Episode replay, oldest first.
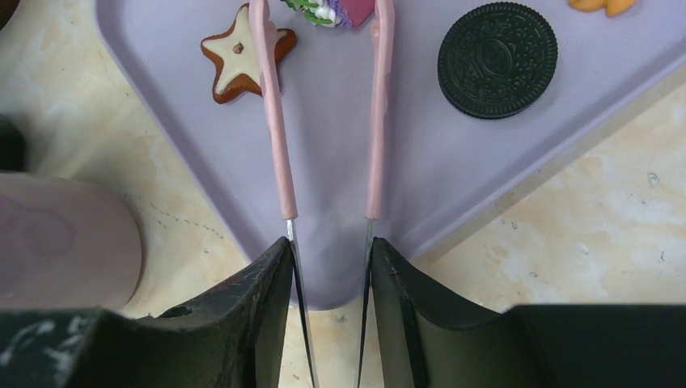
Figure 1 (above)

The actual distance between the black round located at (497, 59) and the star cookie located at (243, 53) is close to 115 mm.
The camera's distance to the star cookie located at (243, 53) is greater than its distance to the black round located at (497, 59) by 28 mm.
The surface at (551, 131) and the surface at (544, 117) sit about 6 mm from each other.
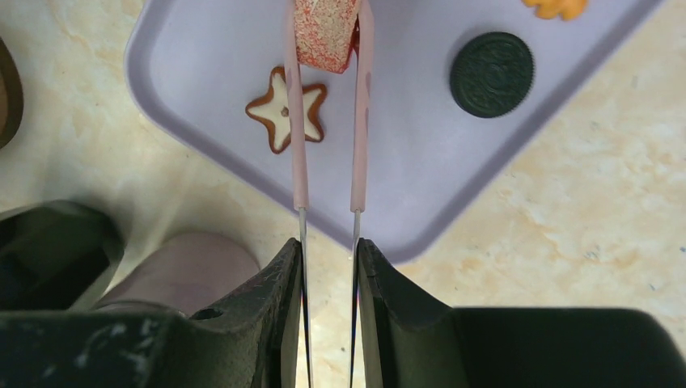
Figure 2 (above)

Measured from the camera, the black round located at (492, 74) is 194 mm away.
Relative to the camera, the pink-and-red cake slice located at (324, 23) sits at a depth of 141 mm.
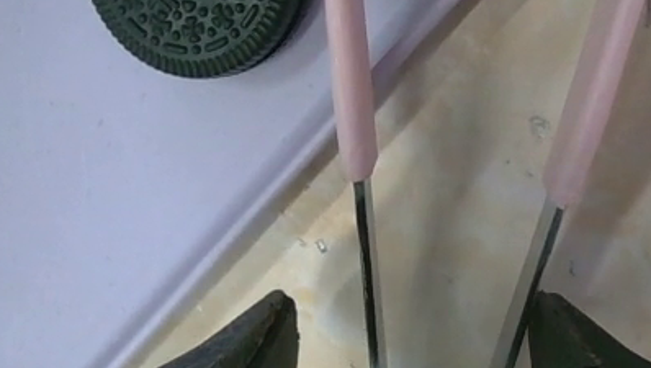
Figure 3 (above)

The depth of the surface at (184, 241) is 170 mm.
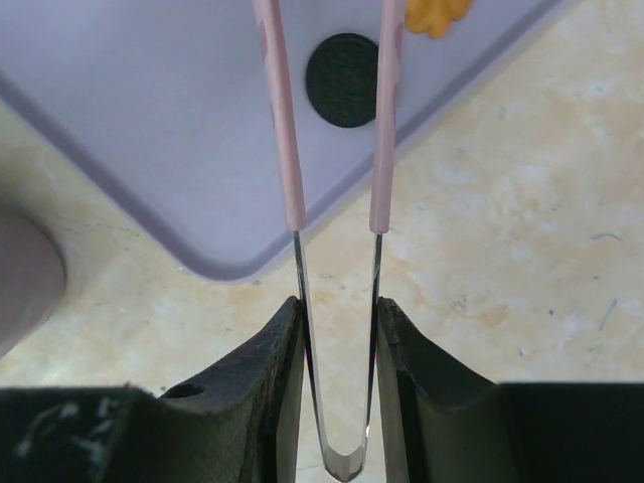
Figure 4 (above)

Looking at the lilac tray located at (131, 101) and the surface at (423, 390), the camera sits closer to the surface at (423, 390).
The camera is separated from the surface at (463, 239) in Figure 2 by 249 mm.
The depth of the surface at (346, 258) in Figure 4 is 266 mm.
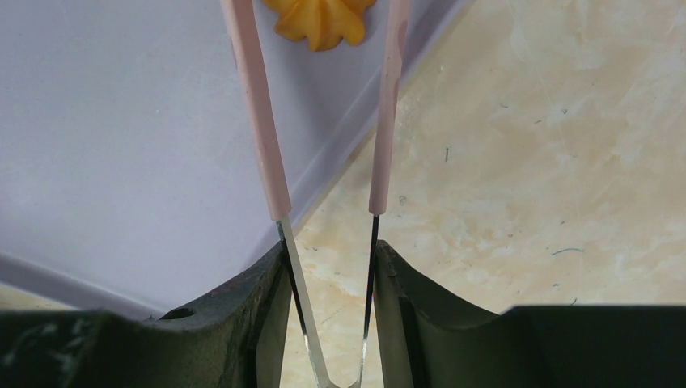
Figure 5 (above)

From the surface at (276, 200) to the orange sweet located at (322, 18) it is 81 mm.
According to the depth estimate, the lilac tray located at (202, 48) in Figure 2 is 203 mm from the camera.
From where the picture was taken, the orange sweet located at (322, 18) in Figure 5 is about 129 mm away.
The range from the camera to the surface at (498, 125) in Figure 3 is 144 mm.
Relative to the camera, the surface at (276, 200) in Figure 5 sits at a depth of 165 mm.
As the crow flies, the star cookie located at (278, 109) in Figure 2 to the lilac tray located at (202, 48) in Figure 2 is 57 mm.
